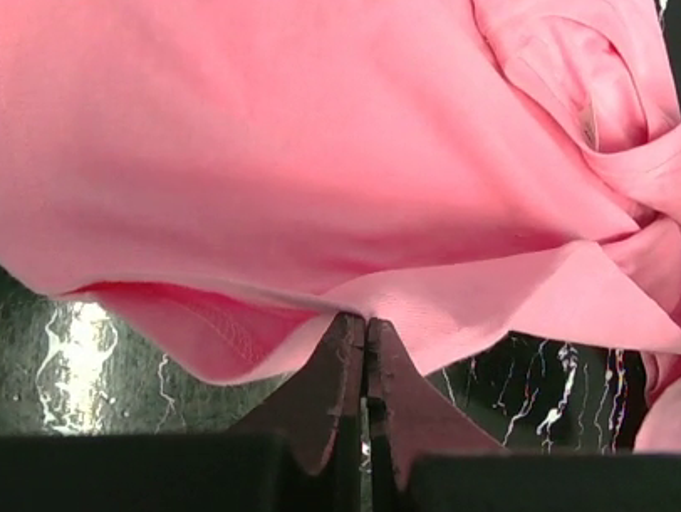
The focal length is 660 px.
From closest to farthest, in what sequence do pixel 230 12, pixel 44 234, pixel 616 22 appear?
pixel 44 234 < pixel 230 12 < pixel 616 22

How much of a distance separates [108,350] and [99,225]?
0.052 meters

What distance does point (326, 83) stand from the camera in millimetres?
274

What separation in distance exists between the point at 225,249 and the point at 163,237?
2.4 cm

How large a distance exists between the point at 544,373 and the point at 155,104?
276 millimetres

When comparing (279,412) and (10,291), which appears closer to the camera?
(279,412)

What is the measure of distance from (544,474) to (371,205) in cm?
26.0

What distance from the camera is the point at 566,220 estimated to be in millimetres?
357

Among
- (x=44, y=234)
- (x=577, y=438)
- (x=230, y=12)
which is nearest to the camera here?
(x=44, y=234)

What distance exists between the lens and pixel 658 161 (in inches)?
15.07

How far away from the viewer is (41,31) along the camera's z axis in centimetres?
22.3

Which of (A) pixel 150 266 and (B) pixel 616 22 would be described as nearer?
(A) pixel 150 266

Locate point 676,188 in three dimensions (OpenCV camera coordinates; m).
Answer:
(0.210, -0.042, 0.394)

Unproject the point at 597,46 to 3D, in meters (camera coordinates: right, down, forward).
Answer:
(0.151, -0.123, 0.373)

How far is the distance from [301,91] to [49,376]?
0.147 metres

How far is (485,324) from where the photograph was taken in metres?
0.256

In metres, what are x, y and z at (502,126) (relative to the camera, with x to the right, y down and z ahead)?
(0.081, -0.064, 0.320)

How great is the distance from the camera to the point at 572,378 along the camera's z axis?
1.340 ft

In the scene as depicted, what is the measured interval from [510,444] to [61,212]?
0.196 m

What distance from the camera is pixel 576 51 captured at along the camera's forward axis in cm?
36.5

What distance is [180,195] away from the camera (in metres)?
0.252

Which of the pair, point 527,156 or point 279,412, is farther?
point 527,156

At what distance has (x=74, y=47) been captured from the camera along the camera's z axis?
229mm
